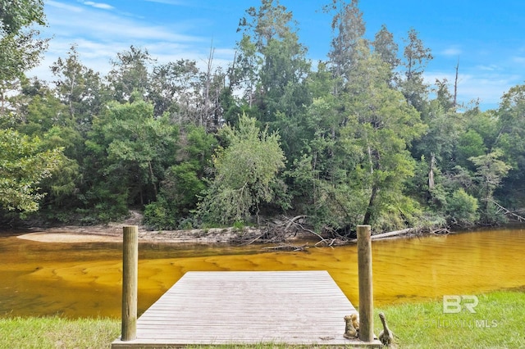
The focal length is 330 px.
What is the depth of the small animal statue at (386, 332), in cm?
359.2
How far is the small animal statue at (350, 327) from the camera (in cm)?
357.8
